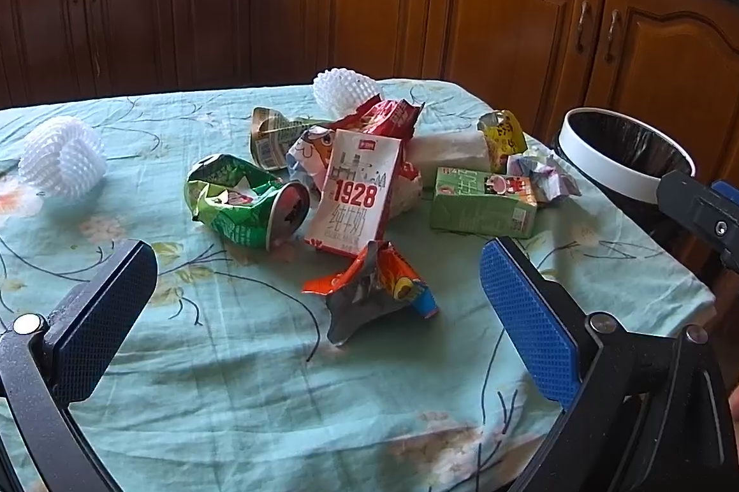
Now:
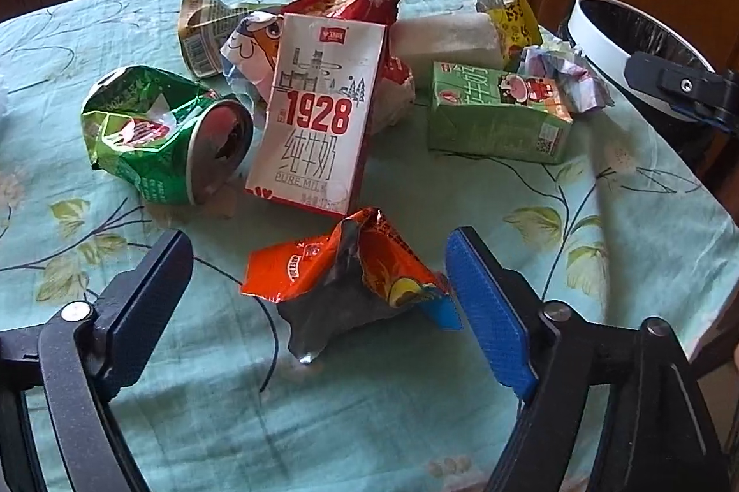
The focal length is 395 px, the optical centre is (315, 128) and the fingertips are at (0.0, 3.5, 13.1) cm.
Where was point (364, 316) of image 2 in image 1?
[378, 313]
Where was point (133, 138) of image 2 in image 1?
[228, 201]
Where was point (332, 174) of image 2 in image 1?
[362, 232]
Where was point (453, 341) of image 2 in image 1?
[439, 342]
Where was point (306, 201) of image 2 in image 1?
[344, 248]
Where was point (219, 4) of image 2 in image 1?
[281, 117]
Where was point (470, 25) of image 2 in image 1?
[467, 140]
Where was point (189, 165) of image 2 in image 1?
[270, 220]
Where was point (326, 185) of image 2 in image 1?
[357, 239]
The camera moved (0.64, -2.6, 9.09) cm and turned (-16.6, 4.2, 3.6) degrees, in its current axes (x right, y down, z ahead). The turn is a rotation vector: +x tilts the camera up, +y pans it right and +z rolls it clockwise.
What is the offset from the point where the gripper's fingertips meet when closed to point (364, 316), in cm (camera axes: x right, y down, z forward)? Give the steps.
Same point in image 1: (378, 313)
Lens distortion: noticeable, but triangulation still works here
Corrected for the turn = (378, 313) rotated by (16.6, -4.2, -3.6) degrees = (351, 183)
Disparity in y = 183 - 316 = -133 px
Pixels from centre = 183 - 128 = 55 px
Depth = (focal length * move down - pixels from centre * move ahead) / disparity = (395 * (-2.6) - 55 * 9.09) / (-133) = (-1027 - 499.95) / (-133) = -1526.95 / (-133) = 11.5 cm
Right of the camera ≈ 1.6 cm
Down from the camera ≈ 6.0 cm
From the fingertips = (right, down, depth) - fingertips = (1.6, 6.0, 11.5) - (0.0, 3.5, 13.1) = (1.6, 2.5, -1.6) cm
Between the fingers? no
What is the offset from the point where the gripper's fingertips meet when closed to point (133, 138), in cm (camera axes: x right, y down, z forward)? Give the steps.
Same point in image 1: (228, 201)
Lens distortion: too large to triangulate
Depth ≈ 16.5 cm
Right of the camera ≈ -8.2 cm
Down from the camera ≈ 0.5 cm
From the fingertips = (right, down, depth) - fingertips = (-8.2, 0.5, 16.5) - (0.0, 3.5, 13.1) = (-8.2, -3.0, 3.4) cm
Between the fingers? no
